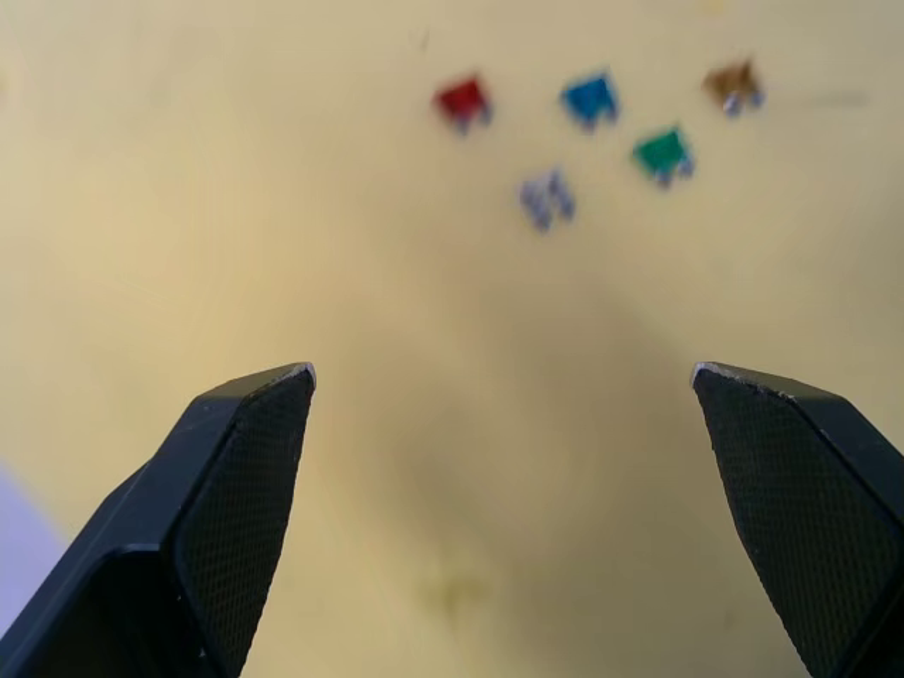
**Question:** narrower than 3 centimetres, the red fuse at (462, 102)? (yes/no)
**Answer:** yes

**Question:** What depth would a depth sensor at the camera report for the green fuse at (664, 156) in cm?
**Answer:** about 20 centimetres

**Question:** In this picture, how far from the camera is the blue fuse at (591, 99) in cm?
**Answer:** about 21 centimetres

